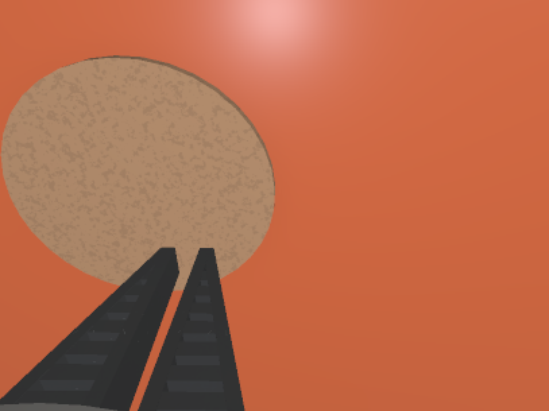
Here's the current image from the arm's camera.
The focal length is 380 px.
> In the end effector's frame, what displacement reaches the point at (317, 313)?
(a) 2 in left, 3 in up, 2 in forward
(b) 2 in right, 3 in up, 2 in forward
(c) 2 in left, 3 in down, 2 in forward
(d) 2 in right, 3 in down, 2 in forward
d
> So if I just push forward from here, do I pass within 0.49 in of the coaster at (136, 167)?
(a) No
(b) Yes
a
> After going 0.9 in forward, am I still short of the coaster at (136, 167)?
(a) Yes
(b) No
a
